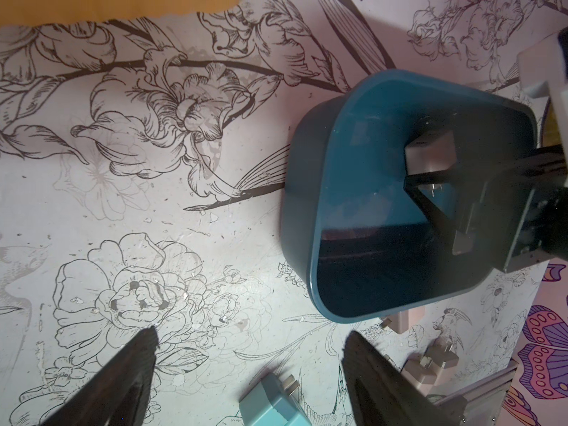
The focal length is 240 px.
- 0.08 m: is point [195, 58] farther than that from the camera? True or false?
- true
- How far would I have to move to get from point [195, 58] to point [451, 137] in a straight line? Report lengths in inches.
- 9.6 in
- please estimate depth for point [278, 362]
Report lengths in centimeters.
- 26.1 cm
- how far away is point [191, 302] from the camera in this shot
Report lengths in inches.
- 7.6 in
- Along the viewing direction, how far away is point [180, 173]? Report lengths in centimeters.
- 16.4 cm
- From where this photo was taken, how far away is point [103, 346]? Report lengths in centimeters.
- 16.6 cm
